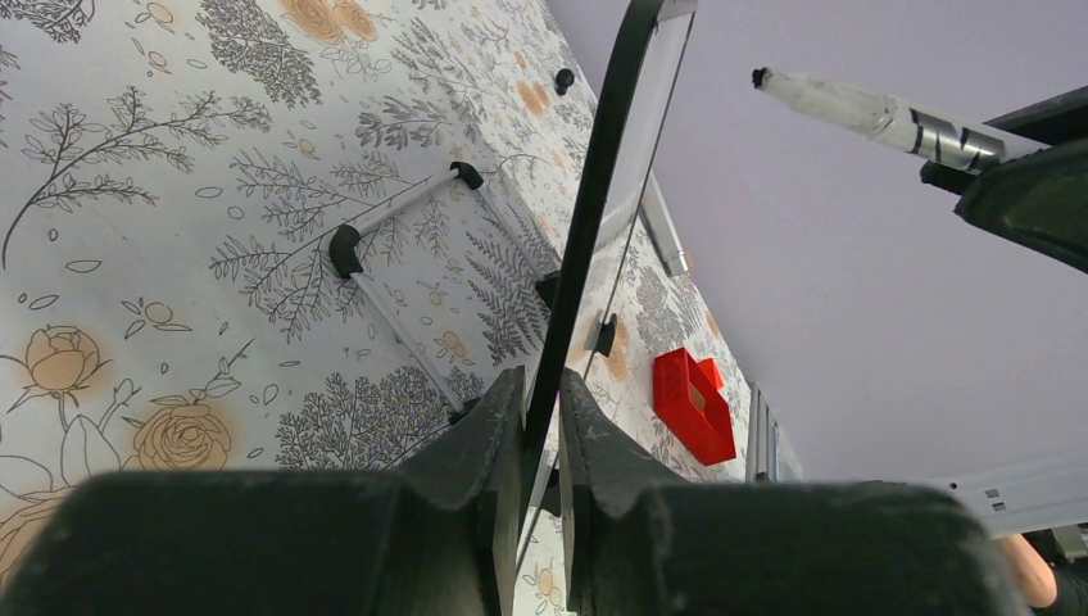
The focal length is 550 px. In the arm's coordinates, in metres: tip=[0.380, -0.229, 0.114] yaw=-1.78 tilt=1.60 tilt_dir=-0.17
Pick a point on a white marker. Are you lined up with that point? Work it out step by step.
White marker: at (965, 146)
Where the gripper would land, going straight down: (313, 487)
Offset right in the image ≈ 0.011 m
Offset up in the image ≈ 0.020 m
Image right, in the arm's axes = (cos(yaw), sin(yaw)) = (cos(-1.78), sin(-1.78)) = (-0.208, -0.978)
Image up, in the arm's axes = (-sin(yaw), cos(yaw)) = (0.978, -0.208)
Move = offset right * image right + offset up * image up = 0.011 * (-0.208, -0.978) + 0.020 * (0.978, -0.208) = (0.017, -0.015) m
New position = tip + move = (0.380, -0.229) + (0.017, -0.015) = (0.397, -0.244) m
Distance to move = sqrt(0.017^2 + (-0.015)^2) = 0.023 m
Lined up (within 0.02 m)? 0.023 >= 0.02, so no
